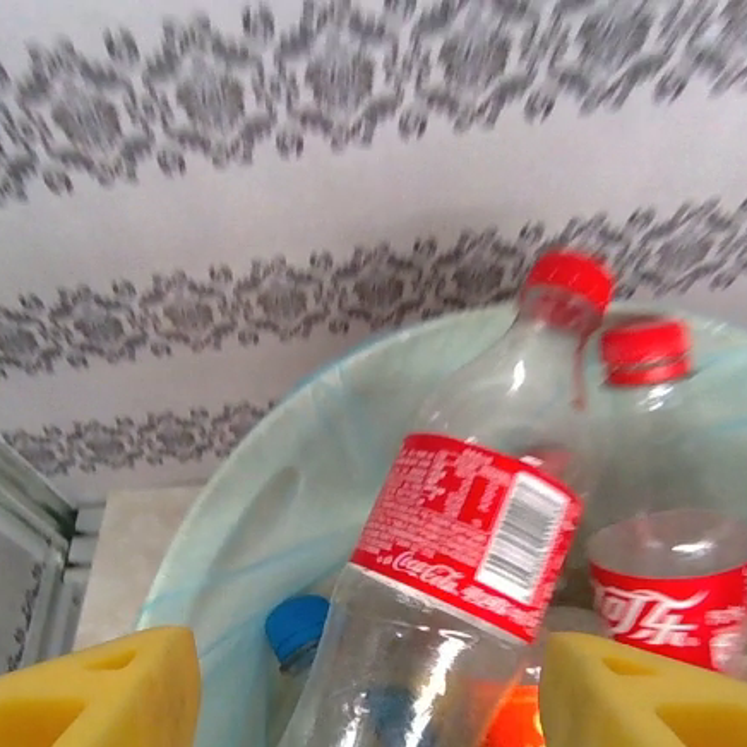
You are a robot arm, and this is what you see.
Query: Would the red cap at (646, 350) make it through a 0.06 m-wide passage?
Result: yep
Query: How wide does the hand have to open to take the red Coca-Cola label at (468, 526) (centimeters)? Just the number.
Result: 6
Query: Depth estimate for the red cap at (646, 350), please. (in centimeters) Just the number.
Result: 24
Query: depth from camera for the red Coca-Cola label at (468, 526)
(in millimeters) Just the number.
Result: 191
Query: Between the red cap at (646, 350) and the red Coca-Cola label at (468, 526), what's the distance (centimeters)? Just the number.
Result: 10
